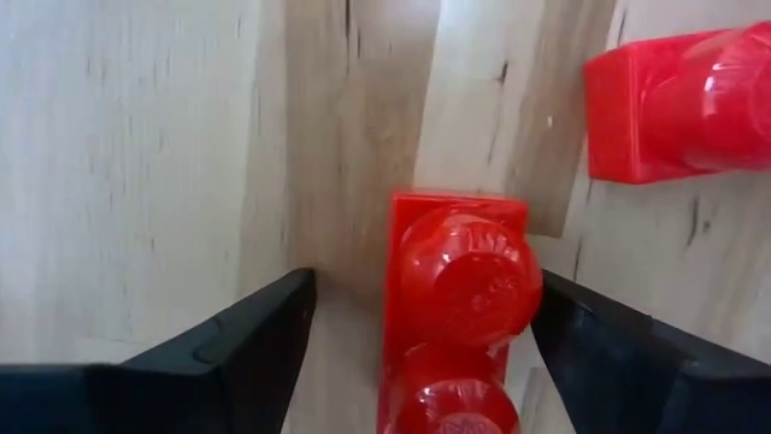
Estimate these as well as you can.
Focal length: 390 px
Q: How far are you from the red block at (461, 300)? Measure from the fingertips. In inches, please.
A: The fingertips are 1.5 inches from the red block at (461, 300).
